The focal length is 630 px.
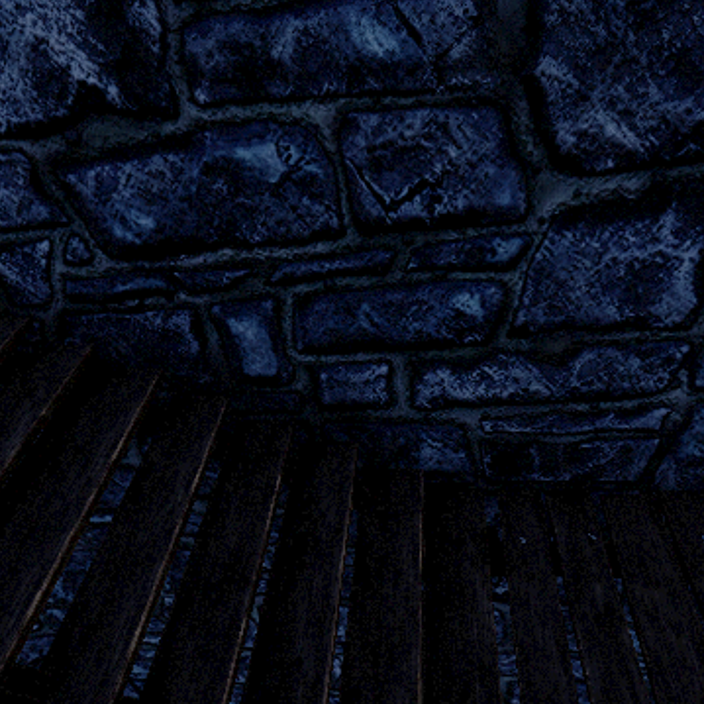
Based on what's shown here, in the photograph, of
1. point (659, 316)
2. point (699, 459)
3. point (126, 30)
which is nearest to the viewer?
point (126, 30)

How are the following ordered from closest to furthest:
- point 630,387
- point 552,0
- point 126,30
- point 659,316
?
point 552,0
point 126,30
point 659,316
point 630,387

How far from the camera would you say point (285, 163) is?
2767mm

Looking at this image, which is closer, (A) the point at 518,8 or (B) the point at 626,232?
(A) the point at 518,8

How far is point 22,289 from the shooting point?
3.30 metres

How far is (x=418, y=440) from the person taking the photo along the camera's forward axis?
368 centimetres

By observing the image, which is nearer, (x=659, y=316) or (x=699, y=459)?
(x=659, y=316)

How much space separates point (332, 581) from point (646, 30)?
8.28 feet

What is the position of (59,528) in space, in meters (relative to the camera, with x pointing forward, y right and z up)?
(2.49, -1.20, -0.72)

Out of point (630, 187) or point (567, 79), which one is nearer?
point (567, 79)

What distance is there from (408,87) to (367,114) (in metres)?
0.19

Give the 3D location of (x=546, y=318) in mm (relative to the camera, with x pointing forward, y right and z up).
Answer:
(3116, 935, 161)

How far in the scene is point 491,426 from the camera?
356 centimetres

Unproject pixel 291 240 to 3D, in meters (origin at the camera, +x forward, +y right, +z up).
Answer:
(2.98, -0.30, 0.53)

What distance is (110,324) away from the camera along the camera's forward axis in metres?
3.38

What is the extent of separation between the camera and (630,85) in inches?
97.4

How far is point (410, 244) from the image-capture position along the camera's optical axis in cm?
294

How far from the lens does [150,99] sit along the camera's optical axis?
2649 millimetres

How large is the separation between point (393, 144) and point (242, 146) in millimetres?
654

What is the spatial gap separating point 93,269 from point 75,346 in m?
0.43

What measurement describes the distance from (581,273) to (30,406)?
265 centimetres

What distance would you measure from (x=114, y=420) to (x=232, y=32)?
5.97 ft

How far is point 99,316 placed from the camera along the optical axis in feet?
11.0
